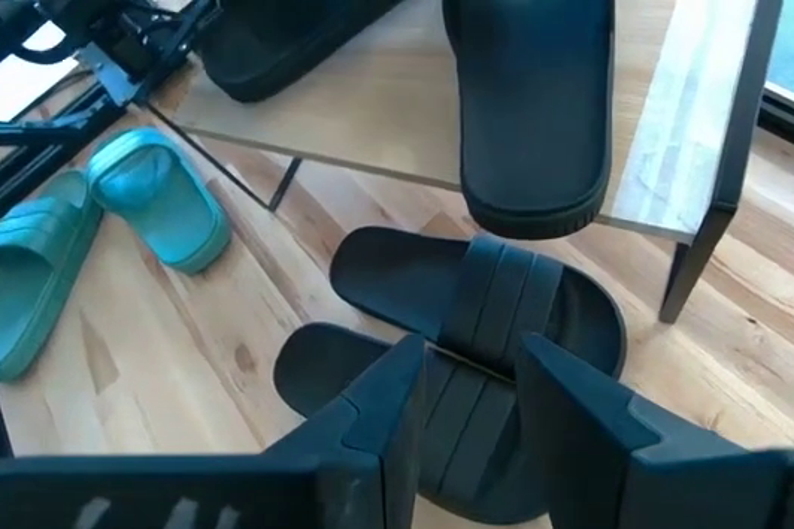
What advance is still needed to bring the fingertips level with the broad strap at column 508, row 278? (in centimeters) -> 23.4 centimeters.
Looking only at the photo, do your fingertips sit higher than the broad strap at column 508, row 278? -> No.
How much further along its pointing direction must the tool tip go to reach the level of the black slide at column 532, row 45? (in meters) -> 0.204 meters.
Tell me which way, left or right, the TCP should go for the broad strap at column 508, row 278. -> Right.
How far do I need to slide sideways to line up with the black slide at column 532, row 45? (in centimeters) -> Right by 4.7 centimeters.
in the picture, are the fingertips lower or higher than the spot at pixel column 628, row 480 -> Higher.
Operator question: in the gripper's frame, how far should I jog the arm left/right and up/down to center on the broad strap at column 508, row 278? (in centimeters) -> Right by 4.7 centimeters, then down by 7.5 centimeters.
